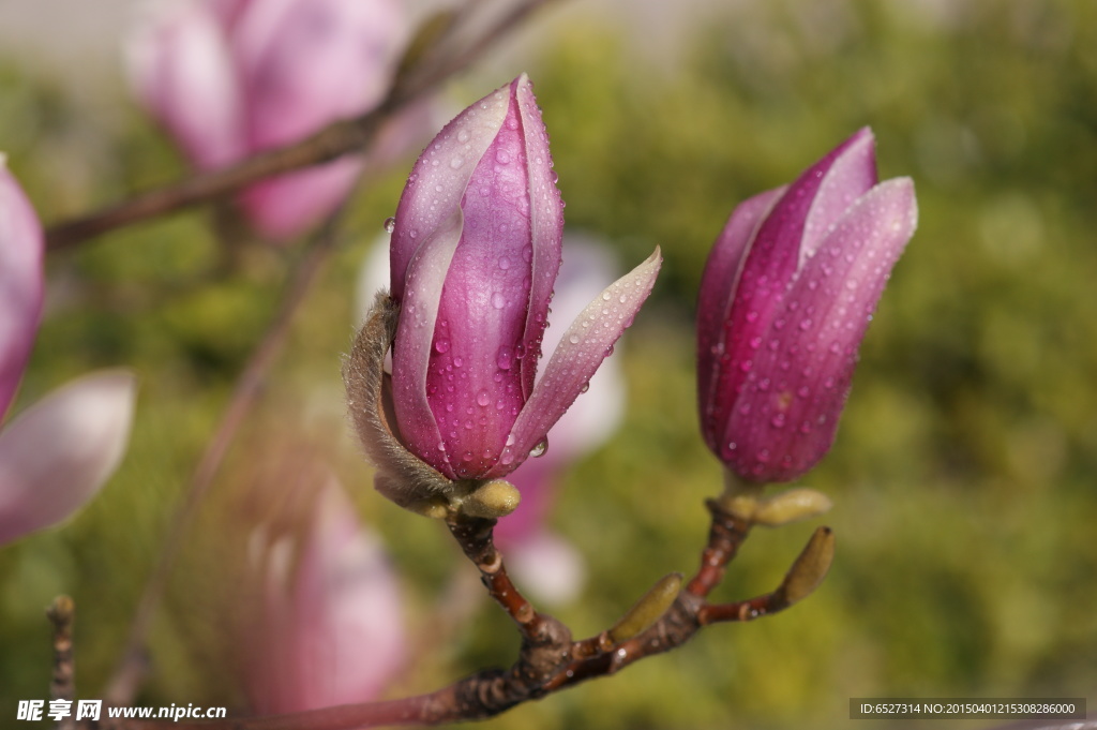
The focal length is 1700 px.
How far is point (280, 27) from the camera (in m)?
0.51
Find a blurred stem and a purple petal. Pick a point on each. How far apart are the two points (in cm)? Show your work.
Blurred stem: pixel (215, 457), depth ≈ 44.6 cm
Purple petal: pixel (486, 309), depth ≈ 28.9 cm
Gap in the image plane ≈ 8.4 cm
Depth gap = 44.6 − 28.9 = 15.7 cm
Distance = √(gap in the image plane² + depth gap²) = √(8.4² + 15.7²) = 17.8 cm
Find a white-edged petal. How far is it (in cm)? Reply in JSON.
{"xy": [579, 358], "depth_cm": 29.1}
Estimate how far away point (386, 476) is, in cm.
30.6
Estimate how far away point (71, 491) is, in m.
0.35
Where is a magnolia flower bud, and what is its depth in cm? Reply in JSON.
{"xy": [489, 297], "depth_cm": 28.9}
